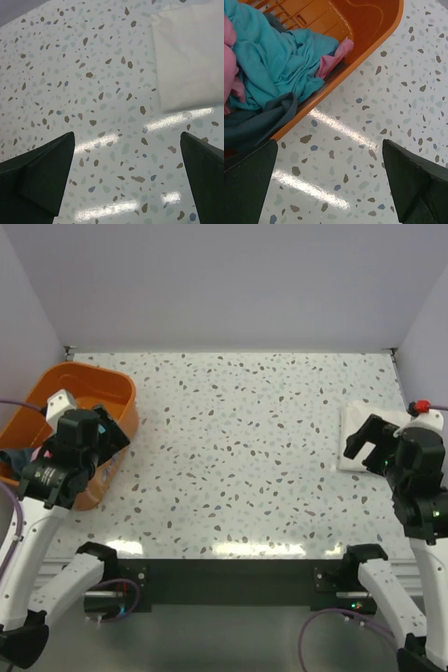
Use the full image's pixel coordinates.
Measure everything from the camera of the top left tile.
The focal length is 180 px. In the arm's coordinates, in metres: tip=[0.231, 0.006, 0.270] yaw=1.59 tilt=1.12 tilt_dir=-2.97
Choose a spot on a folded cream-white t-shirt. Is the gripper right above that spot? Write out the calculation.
Folded cream-white t-shirt: at (214, 52)
Going straight down, the gripper lands at: (165, 148)
Offset right in the picture ≈ 0.107 m
Offset up in the picture ≈ 0.181 m
Picture right, in the arm's axes = (cos(yaw), sin(yaw)) = (cos(1.59), sin(1.59)) = (-0.019, 1.000)
Picture up, in the arm's axes = (-sin(yaw), cos(yaw)) = (-1.000, -0.019)
Move = offset right × picture right + offset up × picture up = 0.107 × (-0.019, 1.000) + 0.181 × (-1.000, -0.019) = (-0.183, 0.104) m
New position = tip + move = (0.231, 0.006) + (-0.183, 0.104) = (0.048, 0.110) m
Length of the move = √((-0.183)² + 0.104²) = 0.210 m
Lined up (within 0.02 m)? 0.210 ≥ 0.02, so no
